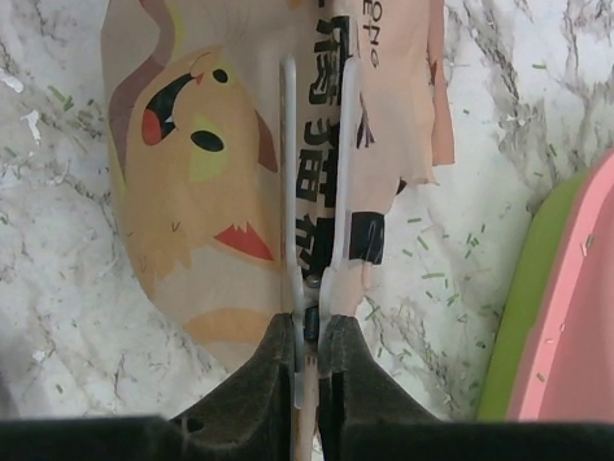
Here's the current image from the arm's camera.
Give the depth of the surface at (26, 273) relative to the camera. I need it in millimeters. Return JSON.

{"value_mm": 295}

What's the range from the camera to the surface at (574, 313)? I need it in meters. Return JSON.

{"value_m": 0.258}

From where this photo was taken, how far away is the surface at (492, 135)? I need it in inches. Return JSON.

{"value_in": 13.3}

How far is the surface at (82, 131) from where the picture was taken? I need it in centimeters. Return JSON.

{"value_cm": 29.5}

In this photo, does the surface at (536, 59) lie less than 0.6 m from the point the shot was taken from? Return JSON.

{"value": true}

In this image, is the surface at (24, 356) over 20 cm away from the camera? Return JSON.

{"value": true}

